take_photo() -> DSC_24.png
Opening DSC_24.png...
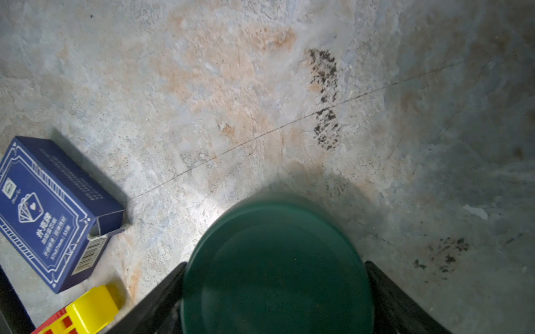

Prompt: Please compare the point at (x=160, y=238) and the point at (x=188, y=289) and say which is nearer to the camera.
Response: The point at (x=188, y=289).

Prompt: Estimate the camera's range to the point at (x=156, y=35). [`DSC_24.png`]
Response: 13.0 centimetres.

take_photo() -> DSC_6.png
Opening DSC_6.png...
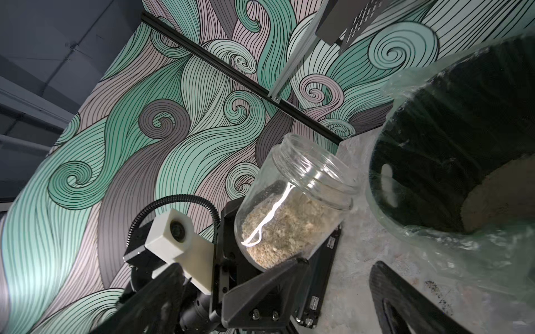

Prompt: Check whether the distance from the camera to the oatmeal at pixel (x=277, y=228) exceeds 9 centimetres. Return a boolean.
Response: True

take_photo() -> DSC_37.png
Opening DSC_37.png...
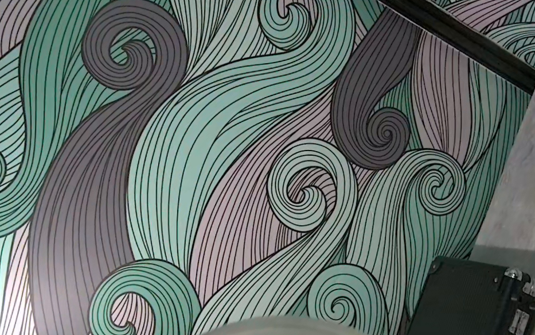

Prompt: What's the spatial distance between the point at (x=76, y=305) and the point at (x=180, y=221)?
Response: 22.1 centimetres.

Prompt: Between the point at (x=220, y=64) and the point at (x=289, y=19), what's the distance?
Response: 14.8 centimetres.

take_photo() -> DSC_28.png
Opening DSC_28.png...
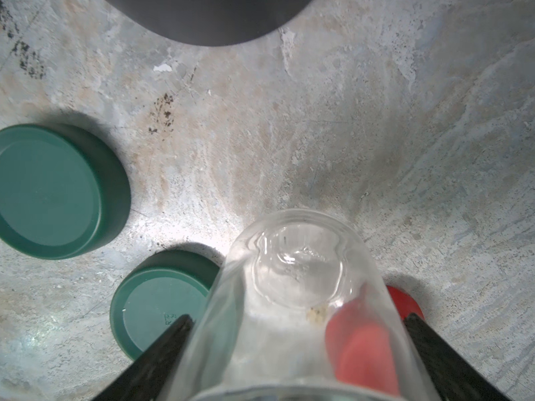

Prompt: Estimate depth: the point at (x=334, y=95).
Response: 14.3 centimetres.

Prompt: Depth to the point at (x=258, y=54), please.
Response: 14.4 centimetres.

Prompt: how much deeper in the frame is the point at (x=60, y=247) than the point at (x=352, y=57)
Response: 2.6 centimetres.

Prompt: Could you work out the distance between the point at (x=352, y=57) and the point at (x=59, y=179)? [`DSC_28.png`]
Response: 19.6 centimetres.

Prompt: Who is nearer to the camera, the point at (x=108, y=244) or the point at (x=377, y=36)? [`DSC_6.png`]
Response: The point at (x=377, y=36).

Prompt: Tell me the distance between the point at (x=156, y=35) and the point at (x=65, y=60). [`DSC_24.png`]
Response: 8.1 centimetres.

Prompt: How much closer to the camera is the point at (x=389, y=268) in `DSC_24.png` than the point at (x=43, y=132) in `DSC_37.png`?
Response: 57.1 centimetres.

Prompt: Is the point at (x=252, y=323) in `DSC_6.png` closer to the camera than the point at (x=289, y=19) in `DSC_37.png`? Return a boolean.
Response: True

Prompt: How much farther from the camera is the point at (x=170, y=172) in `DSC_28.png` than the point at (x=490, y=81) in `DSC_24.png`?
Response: 7.1 centimetres.

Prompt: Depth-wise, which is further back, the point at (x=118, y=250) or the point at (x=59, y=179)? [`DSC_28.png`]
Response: The point at (x=118, y=250).

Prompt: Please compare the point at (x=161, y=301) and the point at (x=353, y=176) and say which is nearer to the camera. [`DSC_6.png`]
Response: The point at (x=161, y=301).

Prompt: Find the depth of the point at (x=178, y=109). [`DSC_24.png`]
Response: 12.6 centimetres.

